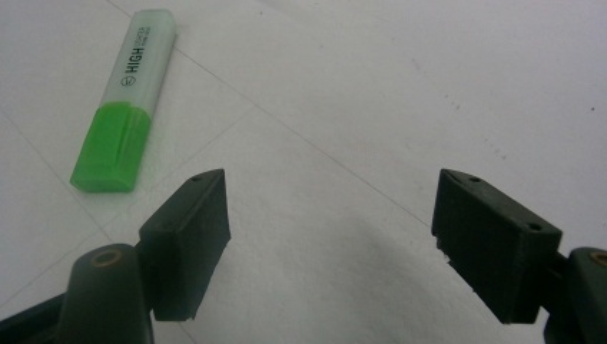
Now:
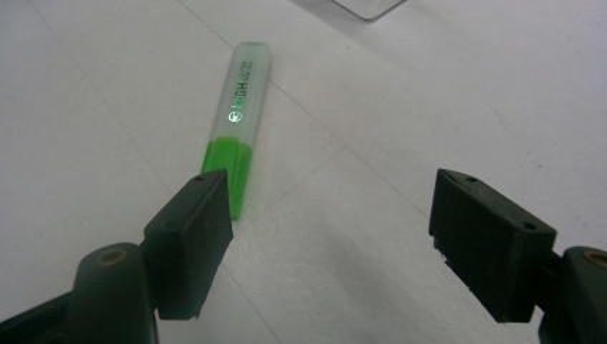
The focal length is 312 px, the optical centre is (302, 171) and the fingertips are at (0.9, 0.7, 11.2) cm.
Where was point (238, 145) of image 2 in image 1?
[130, 110]
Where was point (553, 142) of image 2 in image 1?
[469, 84]
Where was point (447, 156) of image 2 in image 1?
[365, 106]
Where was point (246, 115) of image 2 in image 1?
[142, 80]
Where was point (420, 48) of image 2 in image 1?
[334, 9]
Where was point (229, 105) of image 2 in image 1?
[122, 70]
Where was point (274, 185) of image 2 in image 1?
[175, 151]
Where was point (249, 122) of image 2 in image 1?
[146, 87]
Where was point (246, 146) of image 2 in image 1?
[142, 112]
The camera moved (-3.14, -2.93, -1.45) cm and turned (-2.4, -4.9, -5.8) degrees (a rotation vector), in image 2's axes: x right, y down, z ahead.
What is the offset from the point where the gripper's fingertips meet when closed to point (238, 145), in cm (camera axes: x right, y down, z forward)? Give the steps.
In image 1: (130, 110)
Lens distortion: small
Corrected for the turn = (130, 110) rotated by (2.4, 4.9, 5.8) degrees = (169, 84)
Shift in x = 169 - 238 = -69 px
Pixels from centre = 169 - 302 = -133 px
Depth = (focal length * move right - pixels from centre * move ahead) / shift = (312 * (-3.14) - (-133) * (-1.45)) / (-69) = (-979.68 - 192.85) / (-69) = -1172.53 / (-69) = 17.0 cm
Right of the camera = (x - centre x) * depth / focal length = (238 - 302) * 17.0 / 312 = -3.5 cm
Down from the camera = (y - centre y) * depth / focal length = (145 - 171) * 17.0 / 312 = -1.4 cm
Offset = (right, down, depth) - fingertips = (-3.5, -1.4, 17.0) - (0.9, 0.7, 11.2) = (-4.4, -2.1, 5.8) cm
Between the fingers? no
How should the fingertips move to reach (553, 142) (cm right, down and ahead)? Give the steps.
In image 1: (469, 84)
Lens distortion: small
Corrected for the turn = (469, 84) rotated by (2.4, 4.9, 5.8) degrees = (517, 85)
Shift in y = 85 - 142 = -57 px
Pixels from centre = 85 - 171 = -86 px
Depth = (focal length * move down - pixels from centre * move ahead) / shift = (312 * (-2.93) - (-86) * (-1.45)) / (-57) = (-914.16 - 124.7) / (-57) = -1038.86 / (-57) = 18.2 cm
Right of the camera ≈ 14.8 cm
Down from the camera ≈ -1.7 cm
Offset = (right, down, depth) - fingertips = (14.8, -1.7, 18.2) - (0.9, 0.7, 11.2) = (13.9, -2.4, 7.0) cm
Between the fingers? no
